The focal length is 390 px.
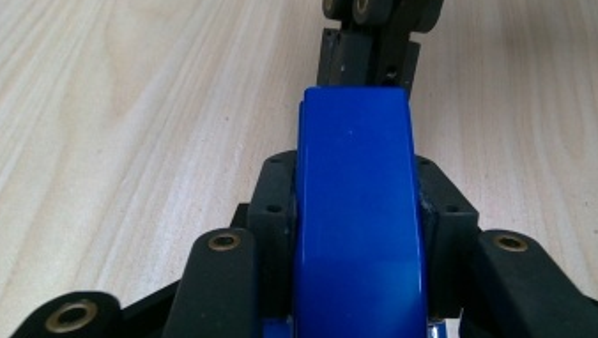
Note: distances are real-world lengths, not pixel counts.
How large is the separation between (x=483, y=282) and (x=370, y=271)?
0.02m

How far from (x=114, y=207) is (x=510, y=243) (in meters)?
0.12

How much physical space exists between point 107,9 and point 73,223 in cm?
11.0

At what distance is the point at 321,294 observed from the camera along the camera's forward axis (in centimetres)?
6.0

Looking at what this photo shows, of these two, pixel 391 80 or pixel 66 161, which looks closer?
pixel 391 80

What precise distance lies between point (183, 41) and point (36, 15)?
7.3cm

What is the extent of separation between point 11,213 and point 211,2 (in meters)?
0.12

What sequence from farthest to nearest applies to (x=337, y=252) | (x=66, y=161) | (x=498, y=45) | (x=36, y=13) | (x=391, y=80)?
(x=36, y=13) > (x=498, y=45) > (x=66, y=161) > (x=391, y=80) > (x=337, y=252)

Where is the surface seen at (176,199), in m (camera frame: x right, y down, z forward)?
(-0.043, 0.011, 0.136)

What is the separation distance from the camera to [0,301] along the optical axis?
12.1 centimetres

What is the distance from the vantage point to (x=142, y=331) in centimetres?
6.3

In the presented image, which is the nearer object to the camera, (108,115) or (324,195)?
(324,195)

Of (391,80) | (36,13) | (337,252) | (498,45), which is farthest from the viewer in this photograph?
(36,13)

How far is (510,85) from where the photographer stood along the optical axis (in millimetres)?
157

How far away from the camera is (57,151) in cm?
14.9

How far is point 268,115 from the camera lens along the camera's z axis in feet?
0.50

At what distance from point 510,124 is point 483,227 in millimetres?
48

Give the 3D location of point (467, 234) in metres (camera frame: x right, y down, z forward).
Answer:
(0.030, 0.012, 0.066)

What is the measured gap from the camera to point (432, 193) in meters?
0.07

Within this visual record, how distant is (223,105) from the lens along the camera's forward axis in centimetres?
15.6

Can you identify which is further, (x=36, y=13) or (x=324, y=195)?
(x=36, y=13)

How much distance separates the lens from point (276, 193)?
0.239ft

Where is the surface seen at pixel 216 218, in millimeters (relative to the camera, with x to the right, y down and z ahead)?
(-28, 17, 131)
